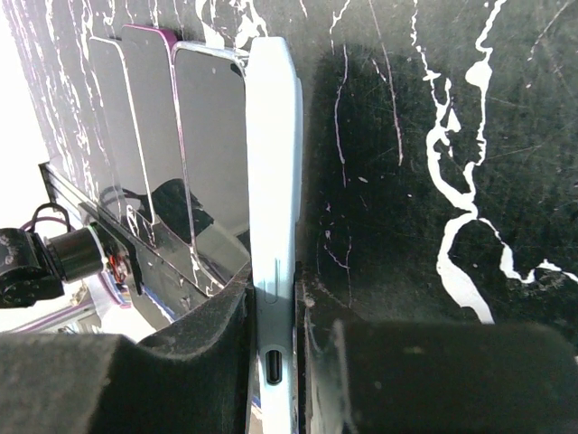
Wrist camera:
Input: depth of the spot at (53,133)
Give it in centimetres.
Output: Around 58.2 centimetres.
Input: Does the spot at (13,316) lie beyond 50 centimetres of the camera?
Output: Yes.
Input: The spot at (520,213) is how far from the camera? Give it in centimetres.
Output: Around 11.3 centimetres.
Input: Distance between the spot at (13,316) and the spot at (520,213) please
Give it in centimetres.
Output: Around 91.5 centimetres.
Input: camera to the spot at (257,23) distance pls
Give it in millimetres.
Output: Around 174 millimetres.
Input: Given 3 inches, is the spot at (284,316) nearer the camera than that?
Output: No.
